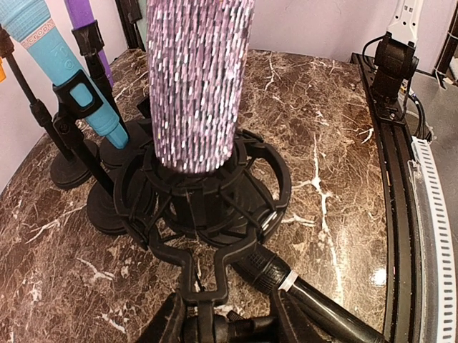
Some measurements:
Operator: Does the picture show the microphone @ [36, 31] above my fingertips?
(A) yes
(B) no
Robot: A
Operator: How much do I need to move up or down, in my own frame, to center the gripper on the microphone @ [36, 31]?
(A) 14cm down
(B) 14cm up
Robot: B
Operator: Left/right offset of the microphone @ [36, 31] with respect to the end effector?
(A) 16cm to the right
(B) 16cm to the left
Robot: B
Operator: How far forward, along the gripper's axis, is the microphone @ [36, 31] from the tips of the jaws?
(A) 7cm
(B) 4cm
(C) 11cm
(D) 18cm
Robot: C
